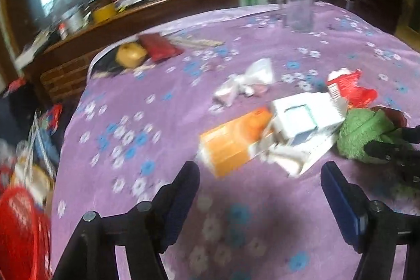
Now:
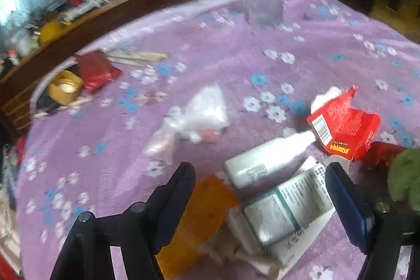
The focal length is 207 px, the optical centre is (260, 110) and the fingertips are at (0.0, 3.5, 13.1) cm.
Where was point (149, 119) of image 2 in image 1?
[212, 80]
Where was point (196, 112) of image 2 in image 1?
[253, 73]
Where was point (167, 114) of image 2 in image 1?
[226, 79]
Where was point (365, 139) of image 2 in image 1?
[364, 101]
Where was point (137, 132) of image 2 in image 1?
[201, 87]
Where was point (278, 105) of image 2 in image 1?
[306, 81]
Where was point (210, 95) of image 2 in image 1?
[264, 63]
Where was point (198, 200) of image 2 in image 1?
[253, 119]
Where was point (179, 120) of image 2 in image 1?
[241, 77]
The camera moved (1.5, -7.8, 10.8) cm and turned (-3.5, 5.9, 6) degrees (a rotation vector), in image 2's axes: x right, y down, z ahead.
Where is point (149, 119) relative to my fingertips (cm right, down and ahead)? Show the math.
Same point in image 1: (212, 80)
Lens distortion: noticeable, but triangulation still works here
Corrected for the turn = (212, 80) rotated by (3.5, -5.9, -6) degrees = (185, 72)
Disparity in y = 72 - 119 = -47 px
Pixels from centre = 72 - 110 = -38 px
Depth = (focal length × move down - pixels from centre × move ahead) / disparity = (207 × (-7.8) - (-38) × 10.8) / (-47) = (-1614.6 - (-410.4)) / (-47) = -1204.2 / (-47) = 25.6 cm
Right of the camera ≈ -15.4 cm
Down from the camera ≈ 1.3 cm
From the fingertips = (right, down, depth) - fingertips = (-15.4, 1.3, 25.6) - (0.0, 3.5, 13.1) = (-15.4, -2.2, 12.5) cm
Would closing now pinch that exact spot? no
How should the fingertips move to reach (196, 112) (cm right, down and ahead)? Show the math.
Same point in image 1: (253, 73)
Lens distortion: small
Corrected for the turn = (253, 73) rotated by (3.5, -5.9, -6) degrees = (227, 61)
Disparity in y = 61 - 112 = -51 px
Pixels from centre = 61 - 110 = -49 px
Depth = (focal length × move down - pixels from centre × move ahead) / disparity = (207 × (-7.8) - (-49) × 10.8) / (-51) = (-1614.6 - (-529.2)) / (-51) = -1085.4 / (-51) = 21.3 cm
Right of the camera ≈ -6.9 cm
Down from the camera ≈ 0.2 cm
From the fingertips = (right, down, depth) - fingertips = (-6.9, 0.2, 21.3) - (0.0, 3.5, 13.1) = (-6.9, -3.3, 8.2) cm
Would closing now pinch that exact spot? no
